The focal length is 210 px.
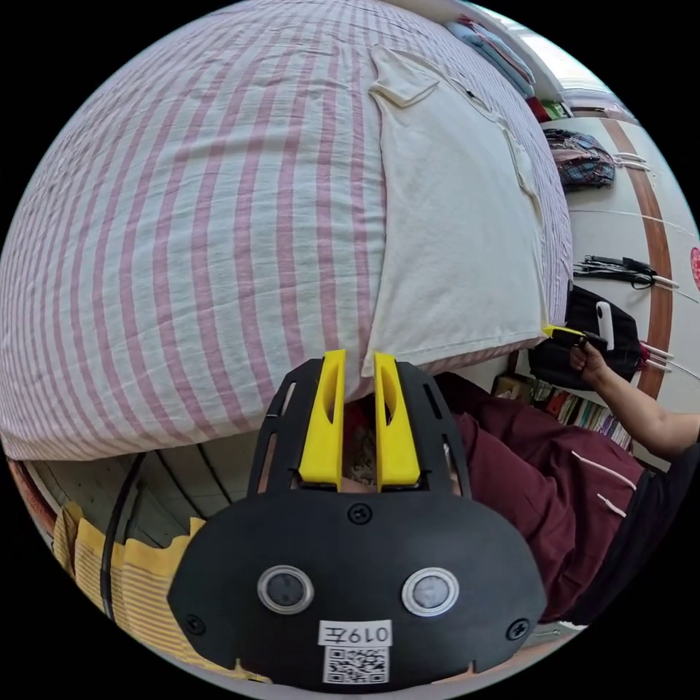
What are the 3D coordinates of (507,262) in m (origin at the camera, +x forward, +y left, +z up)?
(0.366, -0.361, 0.214)

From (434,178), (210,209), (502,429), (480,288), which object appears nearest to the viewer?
(210,209)

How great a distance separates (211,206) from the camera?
148 millimetres

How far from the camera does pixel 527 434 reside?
504 millimetres

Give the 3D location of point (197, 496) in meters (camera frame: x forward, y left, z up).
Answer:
(0.868, 0.966, -0.883)

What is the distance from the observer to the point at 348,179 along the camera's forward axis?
0.205 metres

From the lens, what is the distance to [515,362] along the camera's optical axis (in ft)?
6.051

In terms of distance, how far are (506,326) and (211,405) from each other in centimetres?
57.5

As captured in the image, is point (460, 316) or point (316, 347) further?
point (460, 316)

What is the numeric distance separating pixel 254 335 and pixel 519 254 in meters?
0.620

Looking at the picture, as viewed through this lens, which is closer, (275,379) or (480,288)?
(275,379)

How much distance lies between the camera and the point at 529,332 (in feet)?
1.570

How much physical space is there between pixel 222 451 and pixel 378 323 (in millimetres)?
1118

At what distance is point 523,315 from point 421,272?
0.403 metres

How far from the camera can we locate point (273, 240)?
0.188 metres

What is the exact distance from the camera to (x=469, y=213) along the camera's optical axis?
0.944ft

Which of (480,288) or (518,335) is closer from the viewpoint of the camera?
(480,288)

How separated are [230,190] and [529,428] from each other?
0.926 m

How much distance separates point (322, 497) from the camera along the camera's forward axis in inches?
1.99

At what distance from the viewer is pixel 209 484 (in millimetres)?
893

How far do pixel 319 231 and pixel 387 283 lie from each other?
0.348 ft

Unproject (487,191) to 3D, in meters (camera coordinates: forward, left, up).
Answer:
(0.297, -0.290, 0.350)

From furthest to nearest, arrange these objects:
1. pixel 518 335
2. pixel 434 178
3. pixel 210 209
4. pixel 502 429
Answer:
pixel 502 429
pixel 518 335
pixel 434 178
pixel 210 209
